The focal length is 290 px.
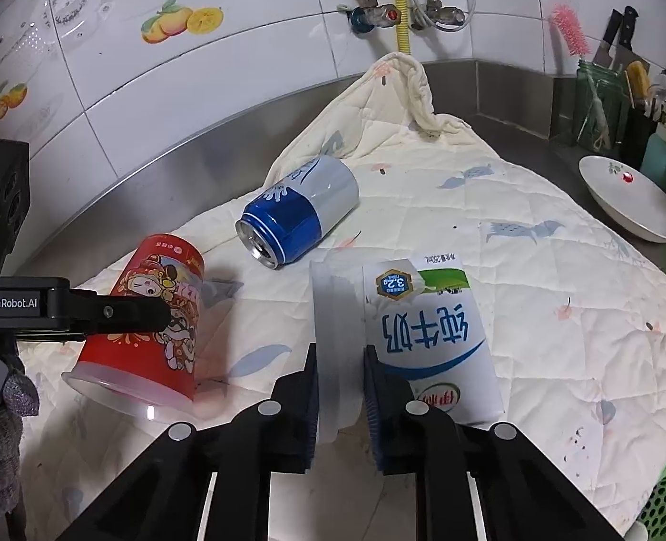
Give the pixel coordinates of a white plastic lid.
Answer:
(337,337)

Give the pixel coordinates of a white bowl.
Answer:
[634,204]

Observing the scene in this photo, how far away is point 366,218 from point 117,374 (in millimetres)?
252

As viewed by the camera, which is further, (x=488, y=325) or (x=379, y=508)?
(x=488, y=325)

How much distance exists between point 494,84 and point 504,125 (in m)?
0.084

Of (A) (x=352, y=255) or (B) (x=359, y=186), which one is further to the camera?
(B) (x=359, y=186)

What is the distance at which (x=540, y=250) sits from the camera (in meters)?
0.212

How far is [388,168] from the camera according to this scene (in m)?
0.354

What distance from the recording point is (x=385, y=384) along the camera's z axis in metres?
0.091

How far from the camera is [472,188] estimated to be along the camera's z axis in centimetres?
29.2

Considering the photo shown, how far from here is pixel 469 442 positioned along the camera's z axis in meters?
0.066

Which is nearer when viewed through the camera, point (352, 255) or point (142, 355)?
point (142, 355)

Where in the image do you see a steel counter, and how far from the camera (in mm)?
[149,166], 283 mm

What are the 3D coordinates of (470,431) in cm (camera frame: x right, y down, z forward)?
(4.0, 4.7, 6.9)

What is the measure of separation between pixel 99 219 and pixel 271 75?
284 mm

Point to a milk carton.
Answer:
(430, 337)

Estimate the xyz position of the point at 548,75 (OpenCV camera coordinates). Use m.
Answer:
(0.358, -0.332, 0.307)

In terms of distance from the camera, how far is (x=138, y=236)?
1.039 ft

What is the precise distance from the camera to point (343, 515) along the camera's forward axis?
0.394 feet

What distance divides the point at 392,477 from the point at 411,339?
81mm

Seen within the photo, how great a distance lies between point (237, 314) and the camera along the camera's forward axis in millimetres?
240

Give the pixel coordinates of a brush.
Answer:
(570, 31)
